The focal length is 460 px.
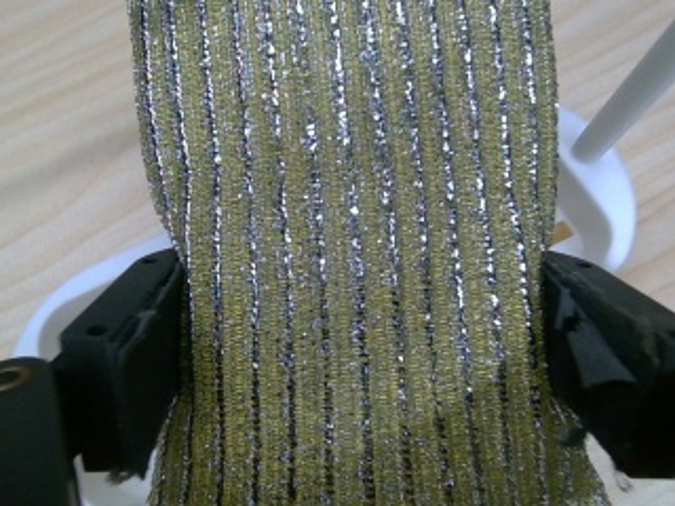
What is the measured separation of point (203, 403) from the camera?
7.9 cm

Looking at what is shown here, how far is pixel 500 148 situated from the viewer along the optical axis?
3.17 inches

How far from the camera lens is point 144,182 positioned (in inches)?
6.11

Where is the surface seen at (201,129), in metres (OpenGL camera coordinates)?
(-0.024, 0.021, -0.078)

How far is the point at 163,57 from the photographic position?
78mm

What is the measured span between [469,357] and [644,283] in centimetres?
8.9

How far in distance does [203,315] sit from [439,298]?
1.62 inches

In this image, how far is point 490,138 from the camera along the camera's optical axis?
0.264 ft

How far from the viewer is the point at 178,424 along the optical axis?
7.9cm

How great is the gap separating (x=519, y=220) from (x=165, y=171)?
62 millimetres

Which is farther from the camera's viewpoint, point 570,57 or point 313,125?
point 570,57

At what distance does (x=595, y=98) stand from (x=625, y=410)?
12.5 centimetres

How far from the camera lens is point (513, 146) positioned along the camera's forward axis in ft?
0.27

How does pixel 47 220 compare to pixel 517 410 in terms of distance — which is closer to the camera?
pixel 517 410

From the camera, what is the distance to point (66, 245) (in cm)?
15.0

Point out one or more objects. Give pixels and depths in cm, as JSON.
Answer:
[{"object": "glittery cloth", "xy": [346, 243], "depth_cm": 7.9}]

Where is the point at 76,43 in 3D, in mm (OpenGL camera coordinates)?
(-102, 82, -173)

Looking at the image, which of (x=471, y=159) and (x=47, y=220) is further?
(x=47, y=220)
